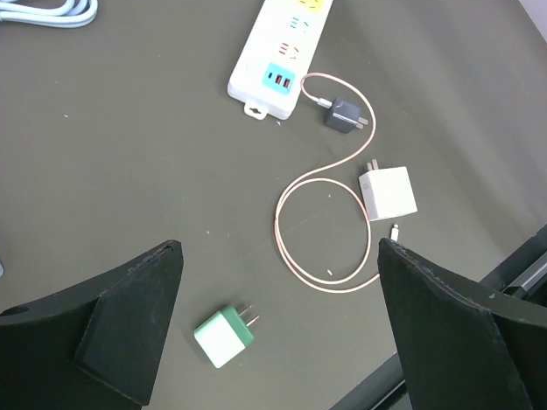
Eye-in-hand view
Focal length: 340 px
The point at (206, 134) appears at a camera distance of 38.7 cm.
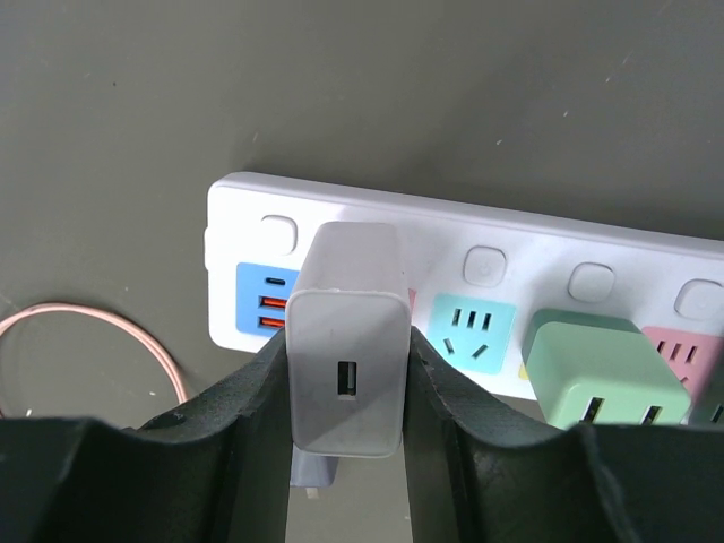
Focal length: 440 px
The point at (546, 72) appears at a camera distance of 17.3 cm.
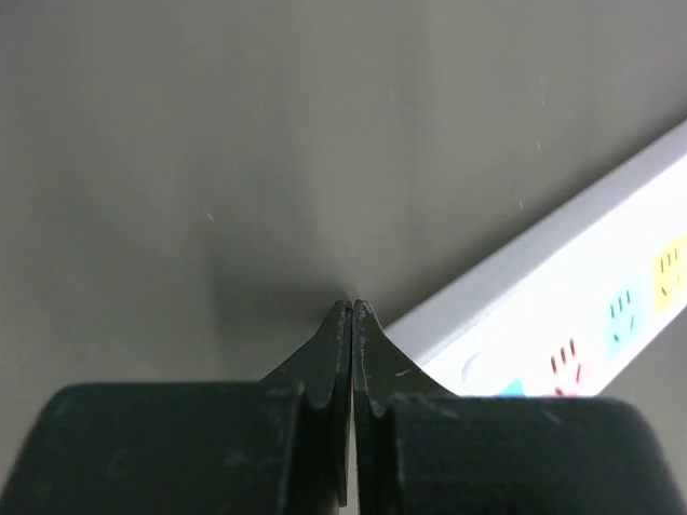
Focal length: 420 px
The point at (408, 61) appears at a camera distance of 14.5 cm.
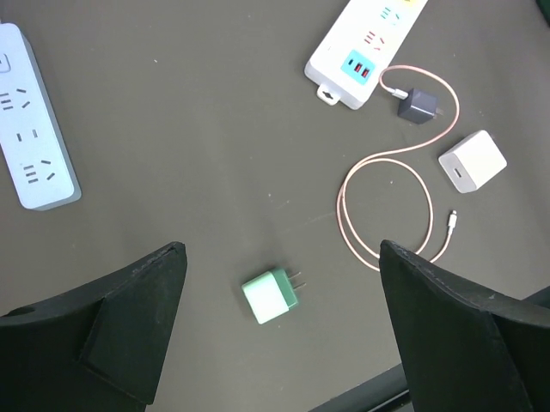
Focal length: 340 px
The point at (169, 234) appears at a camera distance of 33.9 cm.
